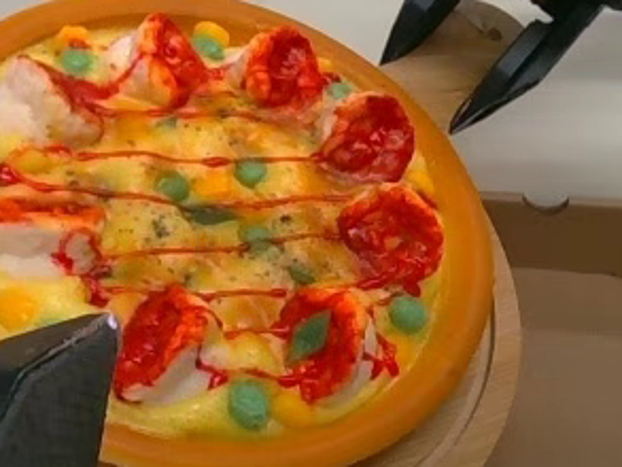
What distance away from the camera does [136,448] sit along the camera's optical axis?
19.2cm

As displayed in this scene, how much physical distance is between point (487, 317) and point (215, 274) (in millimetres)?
80

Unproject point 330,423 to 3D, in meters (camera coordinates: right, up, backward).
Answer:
(0.005, -0.047, -0.206)

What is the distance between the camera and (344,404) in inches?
8.22

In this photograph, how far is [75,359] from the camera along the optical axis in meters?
0.085

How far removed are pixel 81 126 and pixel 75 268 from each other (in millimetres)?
46

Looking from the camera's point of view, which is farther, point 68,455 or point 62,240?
point 62,240

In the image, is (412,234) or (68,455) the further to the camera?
(412,234)

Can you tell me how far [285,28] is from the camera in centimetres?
26.6

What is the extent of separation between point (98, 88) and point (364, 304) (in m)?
0.102

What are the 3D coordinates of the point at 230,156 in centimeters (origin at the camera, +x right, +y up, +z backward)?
(-2.3, 2.2, -24.7)

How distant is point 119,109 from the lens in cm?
24.8

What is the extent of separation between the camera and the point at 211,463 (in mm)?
192

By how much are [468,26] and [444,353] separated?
0.539ft

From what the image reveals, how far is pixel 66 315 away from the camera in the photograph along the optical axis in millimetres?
208

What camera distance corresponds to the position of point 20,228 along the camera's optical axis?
0.700ft

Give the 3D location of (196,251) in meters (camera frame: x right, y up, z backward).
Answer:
(-0.030, -0.005, -0.226)

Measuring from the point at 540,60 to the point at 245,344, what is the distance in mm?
168

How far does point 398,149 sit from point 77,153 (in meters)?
0.093

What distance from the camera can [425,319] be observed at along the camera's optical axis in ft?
0.753
